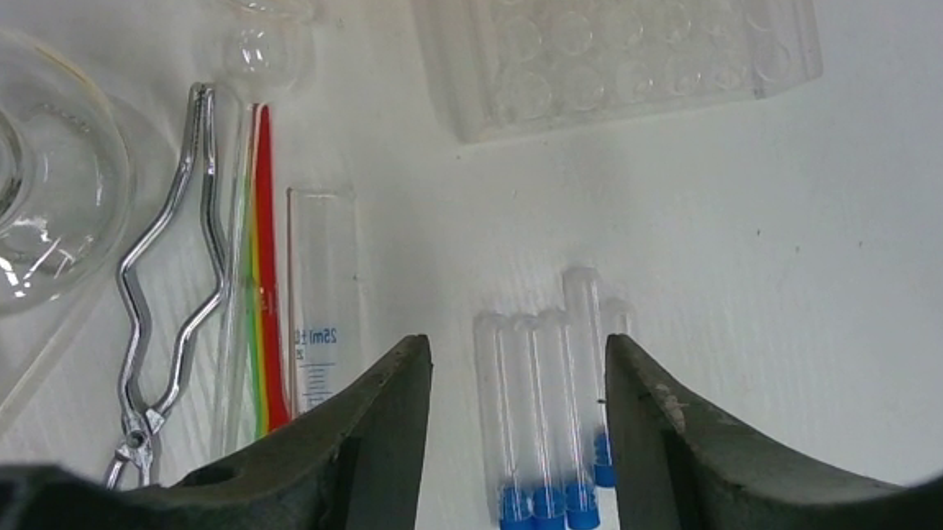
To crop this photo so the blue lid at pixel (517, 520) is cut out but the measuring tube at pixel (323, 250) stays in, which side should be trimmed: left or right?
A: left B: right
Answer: B
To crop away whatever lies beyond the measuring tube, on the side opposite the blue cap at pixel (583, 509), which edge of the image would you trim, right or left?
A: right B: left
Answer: B
